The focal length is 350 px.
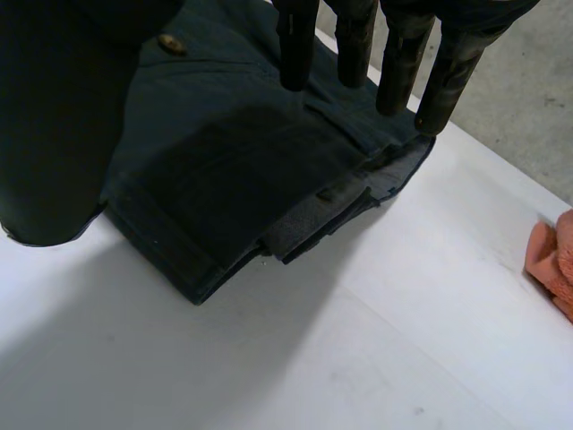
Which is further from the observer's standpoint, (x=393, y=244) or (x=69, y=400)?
(x=393, y=244)

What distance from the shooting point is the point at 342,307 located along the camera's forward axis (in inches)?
7.13

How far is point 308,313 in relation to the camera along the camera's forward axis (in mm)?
168

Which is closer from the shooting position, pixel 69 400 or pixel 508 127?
pixel 69 400

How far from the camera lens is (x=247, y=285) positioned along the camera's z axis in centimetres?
16.4

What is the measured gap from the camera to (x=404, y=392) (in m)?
0.160

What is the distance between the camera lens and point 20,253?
0.129 meters

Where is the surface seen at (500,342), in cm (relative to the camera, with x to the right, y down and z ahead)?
(13.7, 8.2, 22.0)

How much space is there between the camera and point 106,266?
0.459ft

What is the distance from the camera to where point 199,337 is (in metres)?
0.136

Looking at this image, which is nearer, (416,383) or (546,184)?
(416,383)

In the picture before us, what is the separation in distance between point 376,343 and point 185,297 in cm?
9.6

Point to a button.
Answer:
(170,43)

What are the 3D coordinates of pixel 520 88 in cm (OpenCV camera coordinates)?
(37.9, -19.8, 55.8)

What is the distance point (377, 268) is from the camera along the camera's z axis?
0.715 ft

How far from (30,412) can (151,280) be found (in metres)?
0.056

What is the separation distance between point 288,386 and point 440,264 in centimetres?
16.4
